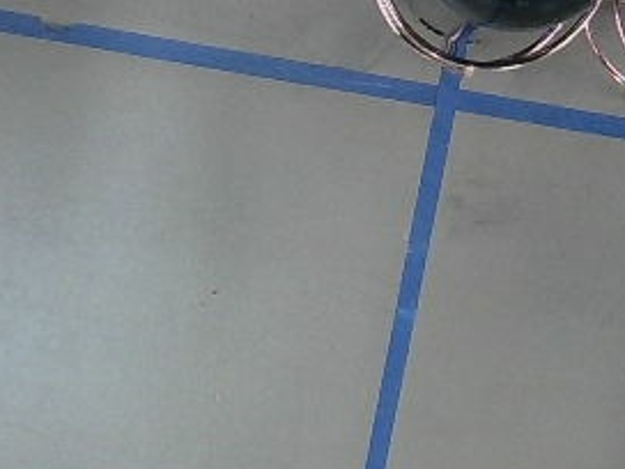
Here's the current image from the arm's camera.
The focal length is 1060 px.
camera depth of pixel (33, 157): 50.4cm
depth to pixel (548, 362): 50.5cm
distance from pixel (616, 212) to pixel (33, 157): 27.4cm
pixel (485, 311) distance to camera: 50.3cm
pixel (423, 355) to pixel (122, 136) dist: 17.6cm
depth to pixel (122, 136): 50.0cm
